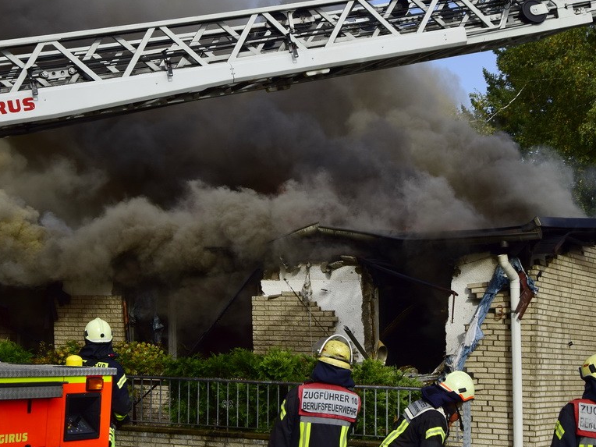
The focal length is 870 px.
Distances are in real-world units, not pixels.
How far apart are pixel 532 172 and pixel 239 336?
491cm

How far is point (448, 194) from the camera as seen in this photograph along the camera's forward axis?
11.7 meters

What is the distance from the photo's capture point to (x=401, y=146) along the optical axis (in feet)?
44.2

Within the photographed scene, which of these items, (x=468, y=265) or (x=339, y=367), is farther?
(x=468, y=265)

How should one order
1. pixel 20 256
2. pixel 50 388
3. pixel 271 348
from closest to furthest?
pixel 50 388 → pixel 271 348 → pixel 20 256

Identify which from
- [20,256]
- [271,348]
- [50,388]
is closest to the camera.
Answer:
[50,388]

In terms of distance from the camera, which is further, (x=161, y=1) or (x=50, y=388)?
(x=161, y=1)

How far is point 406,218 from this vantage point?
11.6 metres

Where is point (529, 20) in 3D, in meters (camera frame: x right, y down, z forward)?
(2.51, -2.20, 9.42)

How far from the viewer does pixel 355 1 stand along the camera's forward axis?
893 centimetres

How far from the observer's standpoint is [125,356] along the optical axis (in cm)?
1169

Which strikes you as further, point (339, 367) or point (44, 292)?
point (44, 292)

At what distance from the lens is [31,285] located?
12.9m

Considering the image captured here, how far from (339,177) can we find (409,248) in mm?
2150

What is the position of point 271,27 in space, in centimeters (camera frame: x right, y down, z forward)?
(-27, -198, 876)

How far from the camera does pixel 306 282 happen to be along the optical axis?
37.9 ft

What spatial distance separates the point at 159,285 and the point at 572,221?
19.8 ft

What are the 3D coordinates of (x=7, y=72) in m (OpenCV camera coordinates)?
(-2.83, -1.47, 8.43)

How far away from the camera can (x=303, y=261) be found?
456 inches

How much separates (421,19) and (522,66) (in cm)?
1451

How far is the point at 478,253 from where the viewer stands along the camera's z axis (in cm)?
1055

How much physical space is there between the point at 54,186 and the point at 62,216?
0.49 m

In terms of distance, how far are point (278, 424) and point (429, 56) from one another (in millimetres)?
5510
